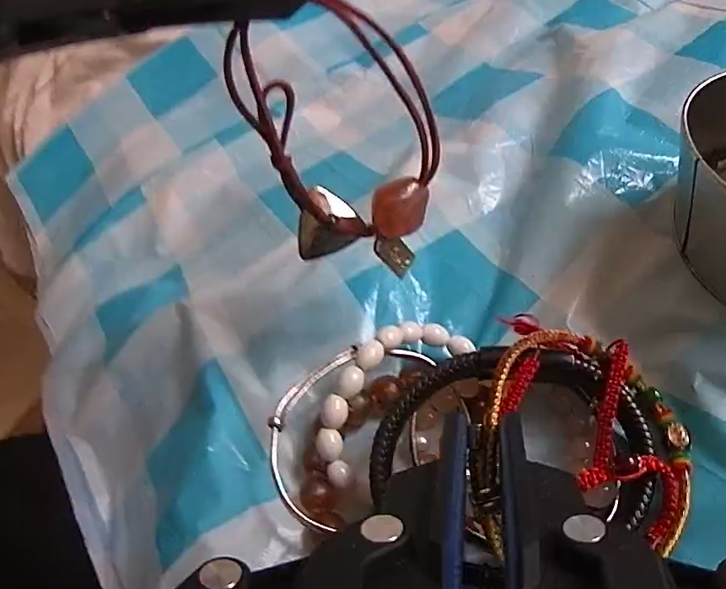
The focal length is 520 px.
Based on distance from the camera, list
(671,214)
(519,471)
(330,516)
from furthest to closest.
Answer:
(671,214) > (330,516) > (519,471)

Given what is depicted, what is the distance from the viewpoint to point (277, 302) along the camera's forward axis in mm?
184

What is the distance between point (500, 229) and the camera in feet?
0.656

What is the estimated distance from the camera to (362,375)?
161mm

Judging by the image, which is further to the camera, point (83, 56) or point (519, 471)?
point (83, 56)

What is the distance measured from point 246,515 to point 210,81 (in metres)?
0.302

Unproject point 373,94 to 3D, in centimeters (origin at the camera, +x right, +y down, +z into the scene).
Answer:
(0.2, -12.6, 31.4)

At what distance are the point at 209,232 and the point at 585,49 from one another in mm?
225

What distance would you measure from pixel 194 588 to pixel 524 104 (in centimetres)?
25.0

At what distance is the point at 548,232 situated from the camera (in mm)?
187

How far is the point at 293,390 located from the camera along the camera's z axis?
16.4 centimetres

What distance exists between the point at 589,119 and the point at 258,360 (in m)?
0.174

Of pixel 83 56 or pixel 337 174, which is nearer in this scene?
pixel 337 174

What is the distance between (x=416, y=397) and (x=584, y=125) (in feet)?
0.488

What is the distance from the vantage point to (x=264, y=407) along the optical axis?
162 millimetres

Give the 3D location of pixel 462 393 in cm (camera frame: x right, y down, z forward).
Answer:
(2.8, 2.8, 14.4)

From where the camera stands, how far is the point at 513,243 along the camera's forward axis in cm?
19.2

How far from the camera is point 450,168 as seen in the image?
0.750 ft

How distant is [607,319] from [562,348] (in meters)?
0.033

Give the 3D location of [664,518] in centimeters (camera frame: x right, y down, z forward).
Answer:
(7.2, 5.6, 10.3)

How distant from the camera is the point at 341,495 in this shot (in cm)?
14.2

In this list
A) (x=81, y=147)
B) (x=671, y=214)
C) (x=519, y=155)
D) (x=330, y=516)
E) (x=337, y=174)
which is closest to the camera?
(x=330, y=516)

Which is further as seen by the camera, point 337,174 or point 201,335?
point 337,174
